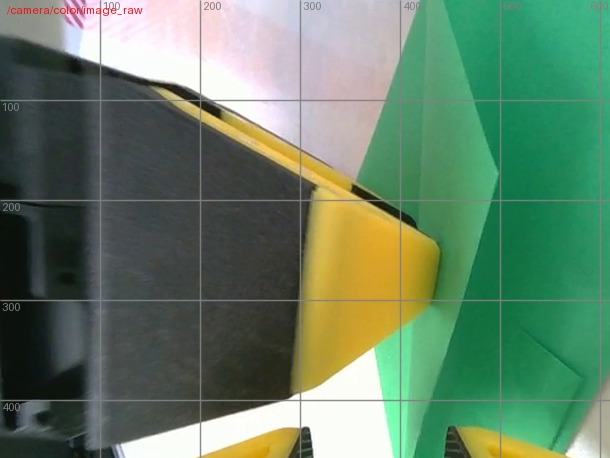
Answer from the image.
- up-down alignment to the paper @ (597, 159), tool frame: Up by 49 millimetres.
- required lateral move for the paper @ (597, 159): Right.
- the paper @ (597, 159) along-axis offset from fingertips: 32 millimetres.
